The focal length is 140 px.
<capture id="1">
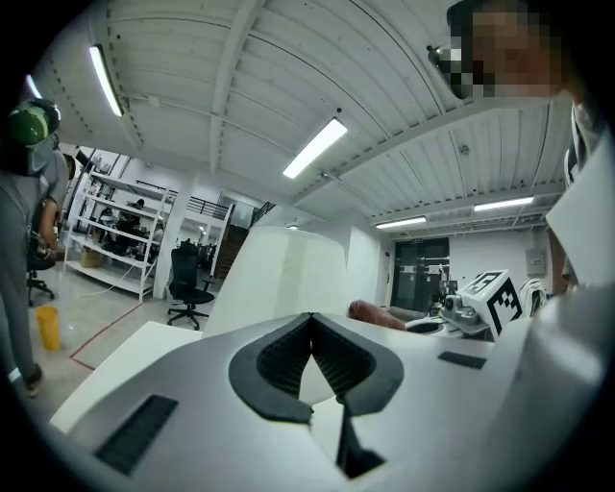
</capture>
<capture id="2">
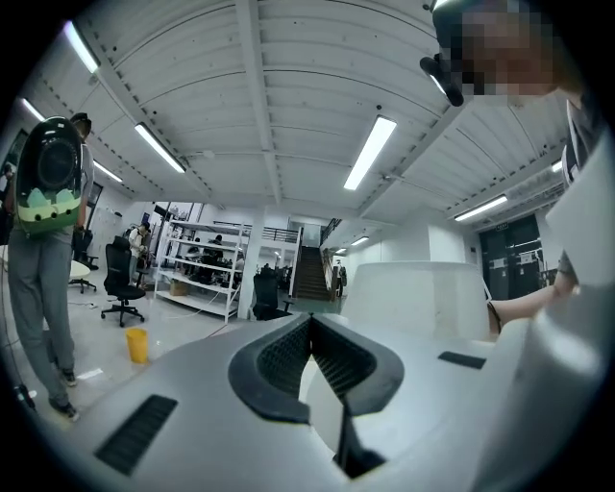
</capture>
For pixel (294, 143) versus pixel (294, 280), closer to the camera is pixel (294, 143).
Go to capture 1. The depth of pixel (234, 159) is 2.44m.
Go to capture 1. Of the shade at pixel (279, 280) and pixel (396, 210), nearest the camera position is the shade at pixel (279, 280).
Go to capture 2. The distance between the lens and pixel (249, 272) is 2.97m.
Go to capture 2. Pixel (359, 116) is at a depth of 1.32m.
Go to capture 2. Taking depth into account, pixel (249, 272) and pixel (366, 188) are 2.99m apart.
